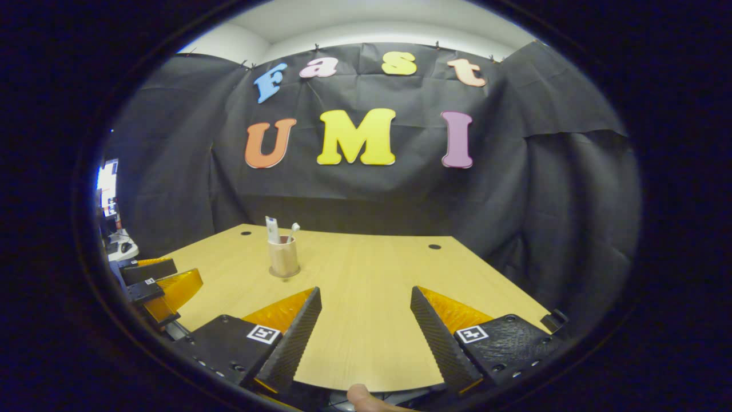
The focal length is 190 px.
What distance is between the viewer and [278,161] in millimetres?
795

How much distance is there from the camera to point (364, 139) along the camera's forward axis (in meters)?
0.754

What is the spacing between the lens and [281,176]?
80.1cm

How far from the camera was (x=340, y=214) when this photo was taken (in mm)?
814

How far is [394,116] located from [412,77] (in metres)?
0.330

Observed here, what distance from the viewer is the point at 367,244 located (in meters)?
0.708

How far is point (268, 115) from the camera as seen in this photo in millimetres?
775

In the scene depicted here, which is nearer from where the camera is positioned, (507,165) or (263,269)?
(263,269)

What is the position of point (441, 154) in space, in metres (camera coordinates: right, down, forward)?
(0.316, -0.277, 0.708)

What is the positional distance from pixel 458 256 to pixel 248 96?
149.8 centimetres

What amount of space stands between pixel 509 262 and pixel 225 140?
5.858 feet

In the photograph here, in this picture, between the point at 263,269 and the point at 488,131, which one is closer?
the point at 263,269

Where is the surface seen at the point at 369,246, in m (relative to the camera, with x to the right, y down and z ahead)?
(0.007, 0.151, 0.681)

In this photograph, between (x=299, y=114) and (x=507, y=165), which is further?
(x=299, y=114)

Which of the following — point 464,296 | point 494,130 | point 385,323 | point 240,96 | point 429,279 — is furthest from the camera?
point 240,96

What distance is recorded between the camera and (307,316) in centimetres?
10.1

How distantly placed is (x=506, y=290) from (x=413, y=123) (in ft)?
2.637

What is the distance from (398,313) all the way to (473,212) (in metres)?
0.652

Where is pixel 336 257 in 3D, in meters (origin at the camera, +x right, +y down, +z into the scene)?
(-0.102, 0.172, 0.578)

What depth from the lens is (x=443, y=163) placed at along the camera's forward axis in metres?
0.712

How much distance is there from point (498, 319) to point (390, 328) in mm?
274

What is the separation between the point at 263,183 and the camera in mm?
807

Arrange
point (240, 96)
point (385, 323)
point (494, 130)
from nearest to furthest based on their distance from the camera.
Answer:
point (385, 323) → point (494, 130) → point (240, 96)
